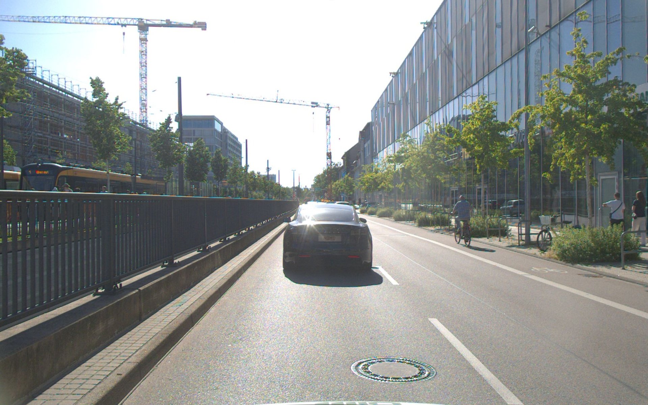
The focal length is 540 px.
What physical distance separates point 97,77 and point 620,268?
21678 mm

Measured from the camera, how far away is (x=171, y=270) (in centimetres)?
746

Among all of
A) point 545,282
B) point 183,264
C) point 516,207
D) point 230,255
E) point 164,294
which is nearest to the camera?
point 164,294

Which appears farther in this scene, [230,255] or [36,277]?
[230,255]

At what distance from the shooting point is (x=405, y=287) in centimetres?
960

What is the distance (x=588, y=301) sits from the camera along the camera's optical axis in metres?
8.63

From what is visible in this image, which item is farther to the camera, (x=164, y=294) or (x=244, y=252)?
(x=244, y=252)

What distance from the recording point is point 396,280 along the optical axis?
1038cm

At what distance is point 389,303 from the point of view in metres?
8.01

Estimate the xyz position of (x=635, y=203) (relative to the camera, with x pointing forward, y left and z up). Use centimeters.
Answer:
(1761, -990, -12)

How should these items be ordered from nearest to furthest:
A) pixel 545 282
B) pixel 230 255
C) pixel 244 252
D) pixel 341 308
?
pixel 341 308
pixel 545 282
pixel 230 255
pixel 244 252

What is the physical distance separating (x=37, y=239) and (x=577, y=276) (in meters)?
10.7

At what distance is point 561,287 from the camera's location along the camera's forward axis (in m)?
10.0

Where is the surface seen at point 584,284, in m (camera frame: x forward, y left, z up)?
(10.45, -4.89, -1.55)

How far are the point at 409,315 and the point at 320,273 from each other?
4311 millimetres

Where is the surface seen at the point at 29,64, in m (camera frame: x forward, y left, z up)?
(15.11, 8.31, 3.56)

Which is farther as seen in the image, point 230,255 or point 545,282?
point 230,255

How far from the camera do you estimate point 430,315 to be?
23.4ft

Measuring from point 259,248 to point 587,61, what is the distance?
33.6 feet

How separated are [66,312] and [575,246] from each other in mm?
13138

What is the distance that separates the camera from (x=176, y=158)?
34.2 m

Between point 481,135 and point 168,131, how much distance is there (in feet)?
64.4

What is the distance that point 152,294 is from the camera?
6376 millimetres
